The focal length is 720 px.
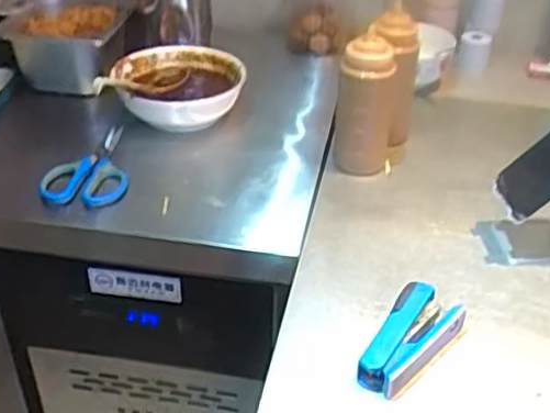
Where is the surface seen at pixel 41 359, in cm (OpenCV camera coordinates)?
(-30.3, 19.8, 94.9)

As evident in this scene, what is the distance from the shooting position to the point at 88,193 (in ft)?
2.722

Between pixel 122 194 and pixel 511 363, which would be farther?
pixel 122 194

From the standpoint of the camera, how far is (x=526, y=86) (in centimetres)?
119.1

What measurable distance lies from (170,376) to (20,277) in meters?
0.225

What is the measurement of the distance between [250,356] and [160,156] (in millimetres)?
271

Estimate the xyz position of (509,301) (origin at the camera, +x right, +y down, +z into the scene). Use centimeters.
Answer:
(24.1, 9.7, 73.0)

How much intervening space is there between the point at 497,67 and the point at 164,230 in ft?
2.410

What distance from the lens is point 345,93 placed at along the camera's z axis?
85.0cm

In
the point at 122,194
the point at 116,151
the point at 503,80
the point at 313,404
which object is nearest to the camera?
the point at 313,404

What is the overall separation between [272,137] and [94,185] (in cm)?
26.6

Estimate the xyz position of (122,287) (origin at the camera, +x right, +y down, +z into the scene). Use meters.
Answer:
(-0.177, 0.094, 0.846)

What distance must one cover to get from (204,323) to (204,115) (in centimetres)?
26.8

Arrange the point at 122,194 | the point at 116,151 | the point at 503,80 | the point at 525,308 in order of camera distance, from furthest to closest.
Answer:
the point at 503,80 → the point at 116,151 → the point at 122,194 → the point at 525,308

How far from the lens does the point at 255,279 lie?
0.799 meters

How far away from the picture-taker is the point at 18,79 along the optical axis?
3.340 ft

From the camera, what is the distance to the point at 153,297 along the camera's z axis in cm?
84.6

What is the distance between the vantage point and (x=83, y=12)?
1038mm

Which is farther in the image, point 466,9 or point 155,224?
point 466,9

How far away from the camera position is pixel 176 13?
3.806 ft

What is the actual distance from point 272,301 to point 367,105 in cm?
26.2

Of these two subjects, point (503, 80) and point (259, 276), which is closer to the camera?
point (259, 276)

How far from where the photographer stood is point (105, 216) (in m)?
0.808
